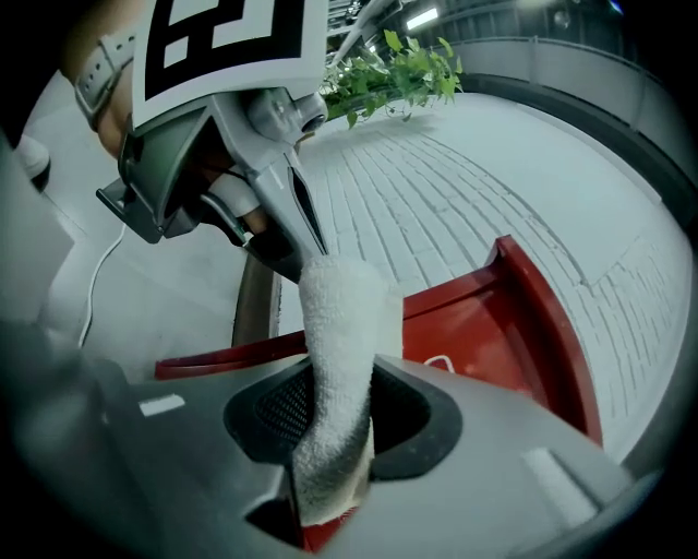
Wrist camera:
camera-to-cloth at pixel (x=340, y=339) distance (centimeters) = 7.7
camera-to-point (x=396, y=222) distance (centimeters) = 48.7
camera-to-red box at pixel (x=484, y=326) distance (centimeters) = 9.9
camera-to-point (x=484, y=258) distance (centimeters) = 33.8
camera-to-point (x=200, y=284) distance (centimeters) = 37.5
camera-to-point (x=337, y=276) distance (centimeters) = 8.4
